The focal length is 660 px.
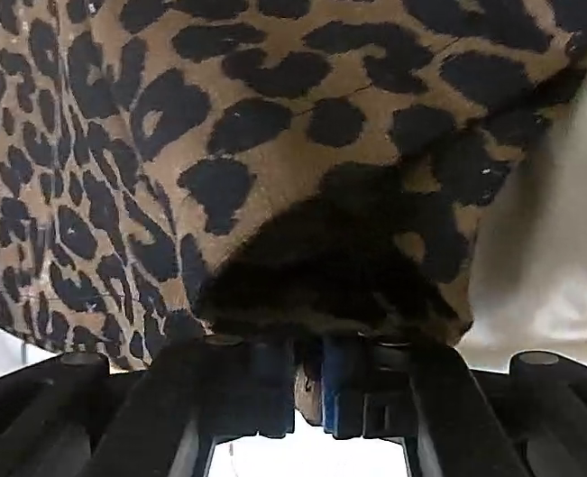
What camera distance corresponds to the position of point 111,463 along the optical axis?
67 mm

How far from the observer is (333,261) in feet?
0.46

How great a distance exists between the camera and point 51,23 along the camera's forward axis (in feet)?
0.74

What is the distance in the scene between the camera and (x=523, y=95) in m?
0.13

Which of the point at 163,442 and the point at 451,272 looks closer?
the point at 163,442

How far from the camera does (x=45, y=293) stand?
0.906ft

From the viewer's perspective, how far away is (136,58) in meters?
0.16

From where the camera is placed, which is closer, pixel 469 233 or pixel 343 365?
pixel 343 365

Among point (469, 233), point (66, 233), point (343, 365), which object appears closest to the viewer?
point (343, 365)

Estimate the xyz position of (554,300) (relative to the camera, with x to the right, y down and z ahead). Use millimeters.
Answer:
(58, 15, 145)

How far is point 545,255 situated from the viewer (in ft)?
0.47

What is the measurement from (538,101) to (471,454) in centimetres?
8.5

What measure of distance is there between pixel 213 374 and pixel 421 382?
29mm

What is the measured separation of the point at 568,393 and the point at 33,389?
6.9 cm

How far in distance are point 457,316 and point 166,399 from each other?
0.08 meters

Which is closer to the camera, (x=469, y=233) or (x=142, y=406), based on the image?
(x=142, y=406)

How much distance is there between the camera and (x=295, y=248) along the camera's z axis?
0.14 m

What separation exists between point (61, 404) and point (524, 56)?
105mm

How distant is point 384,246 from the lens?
14.0cm

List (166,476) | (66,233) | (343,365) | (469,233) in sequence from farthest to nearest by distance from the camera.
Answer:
(66,233)
(469,233)
(343,365)
(166,476)

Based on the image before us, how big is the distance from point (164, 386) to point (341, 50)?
0.285ft

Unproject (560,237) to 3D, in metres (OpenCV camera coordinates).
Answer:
(0.057, 0.001, 0.139)

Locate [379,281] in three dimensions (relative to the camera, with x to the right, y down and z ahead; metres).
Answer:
(0.018, 0.009, 0.139)
